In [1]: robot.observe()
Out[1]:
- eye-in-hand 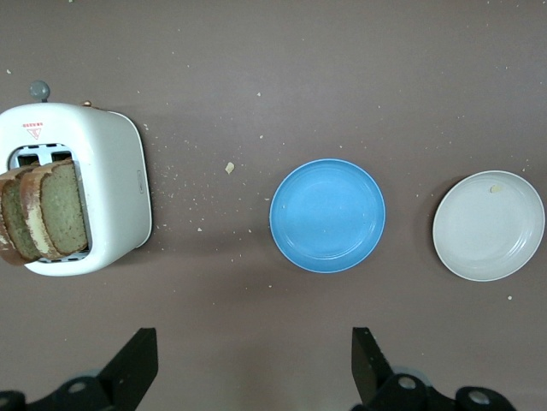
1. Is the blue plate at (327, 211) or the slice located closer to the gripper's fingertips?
slice
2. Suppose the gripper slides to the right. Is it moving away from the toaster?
yes
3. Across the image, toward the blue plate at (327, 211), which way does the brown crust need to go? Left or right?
right
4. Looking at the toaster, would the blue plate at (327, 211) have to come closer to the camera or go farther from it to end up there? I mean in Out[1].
closer
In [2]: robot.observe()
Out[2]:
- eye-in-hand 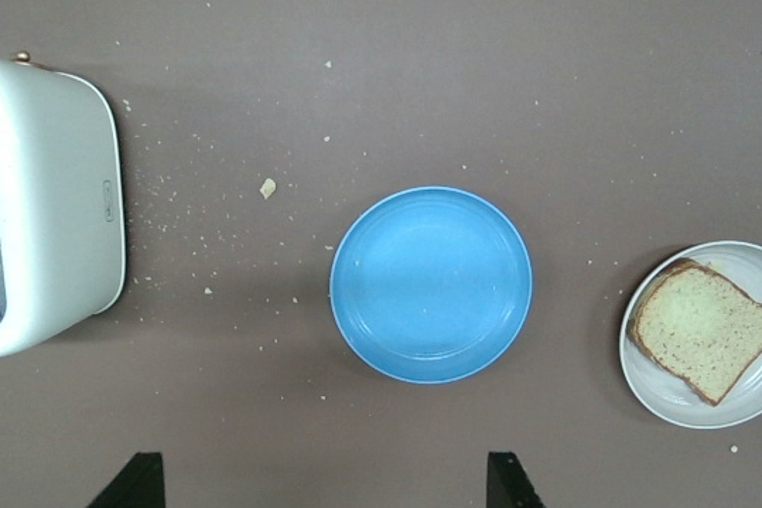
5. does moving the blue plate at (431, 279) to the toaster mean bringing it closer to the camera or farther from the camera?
closer
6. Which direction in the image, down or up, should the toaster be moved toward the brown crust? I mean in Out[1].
down
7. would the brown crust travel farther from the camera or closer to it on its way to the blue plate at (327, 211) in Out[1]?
farther
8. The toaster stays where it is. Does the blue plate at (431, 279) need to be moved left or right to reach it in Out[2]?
left
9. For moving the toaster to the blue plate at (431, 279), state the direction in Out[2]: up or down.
down
